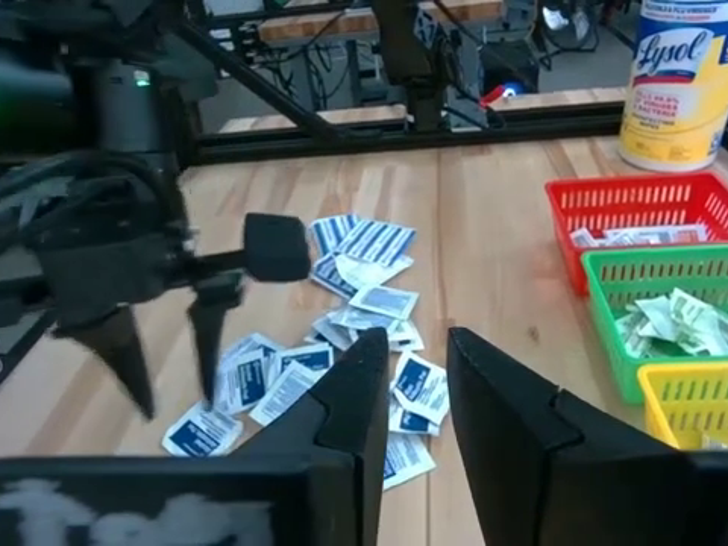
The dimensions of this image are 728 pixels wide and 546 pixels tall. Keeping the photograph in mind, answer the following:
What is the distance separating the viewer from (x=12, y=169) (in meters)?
0.234

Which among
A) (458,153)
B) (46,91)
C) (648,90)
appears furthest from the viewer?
(458,153)

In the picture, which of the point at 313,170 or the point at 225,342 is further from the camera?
the point at 313,170

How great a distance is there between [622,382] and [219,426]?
279 mm

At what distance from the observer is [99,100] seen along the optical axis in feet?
0.840

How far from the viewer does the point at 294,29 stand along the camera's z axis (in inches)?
67.51

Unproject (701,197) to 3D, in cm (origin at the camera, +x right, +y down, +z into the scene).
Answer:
(31.3, -7.0, 44.1)

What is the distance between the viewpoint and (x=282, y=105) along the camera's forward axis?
2.232 ft

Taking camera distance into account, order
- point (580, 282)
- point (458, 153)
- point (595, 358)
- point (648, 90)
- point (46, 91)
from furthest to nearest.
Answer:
point (458, 153), point (648, 90), point (580, 282), point (595, 358), point (46, 91)

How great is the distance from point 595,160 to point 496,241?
220mm

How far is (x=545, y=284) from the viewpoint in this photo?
43.2 centimetres

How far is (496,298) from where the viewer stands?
42.8 centimetres

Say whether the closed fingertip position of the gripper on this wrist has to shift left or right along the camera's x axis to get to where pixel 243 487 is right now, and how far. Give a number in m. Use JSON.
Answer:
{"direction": "left", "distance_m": 0.023}

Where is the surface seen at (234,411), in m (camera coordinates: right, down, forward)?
(-0.095, 0.102, 0.367)

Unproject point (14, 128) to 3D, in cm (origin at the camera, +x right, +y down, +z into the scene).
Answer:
(-15.6, -6.5, 22.3)

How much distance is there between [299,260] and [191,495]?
0.252m

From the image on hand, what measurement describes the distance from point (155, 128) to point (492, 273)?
305 mm

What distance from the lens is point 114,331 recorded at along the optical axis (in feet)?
0.936

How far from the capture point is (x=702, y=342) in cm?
33.6

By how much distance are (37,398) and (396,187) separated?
1.399 ft

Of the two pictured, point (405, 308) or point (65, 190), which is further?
point (405, 308)

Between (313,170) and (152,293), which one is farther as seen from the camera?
(313,170)

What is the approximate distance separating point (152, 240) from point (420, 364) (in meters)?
0.217

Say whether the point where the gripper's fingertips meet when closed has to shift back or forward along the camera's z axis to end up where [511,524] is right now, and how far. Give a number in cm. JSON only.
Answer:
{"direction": "back", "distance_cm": 3.3}

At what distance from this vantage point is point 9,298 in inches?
10.38

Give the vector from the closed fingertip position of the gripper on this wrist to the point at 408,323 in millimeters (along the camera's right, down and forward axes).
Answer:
(22, 24, 296)

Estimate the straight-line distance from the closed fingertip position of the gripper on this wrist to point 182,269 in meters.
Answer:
0.205
